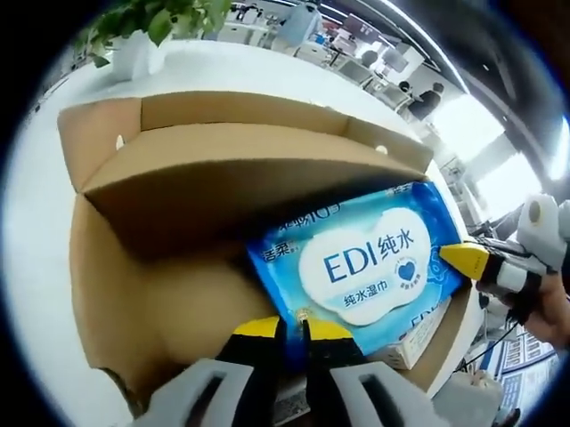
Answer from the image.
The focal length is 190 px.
sensor-to-open cardboard shoe box at (x=240, y=169) distance ... 8.3 centimeters.
distance from camera to point (x=166, y=109) ... 13.2 centimeters.
the white carton at (x=421, y=326) depth from viewpoint ... 10.9 centimeters.
viewer distance to point (x=208, y=338) ... 10.5 centimeters.
depth to point (x=443, y=159) ... 291.3 centimeters.
estimated depth of point (x=400, y=318) ... 10.5 centimeters.
depth of point (x=262, y=229) ... 12.3 centimeters.
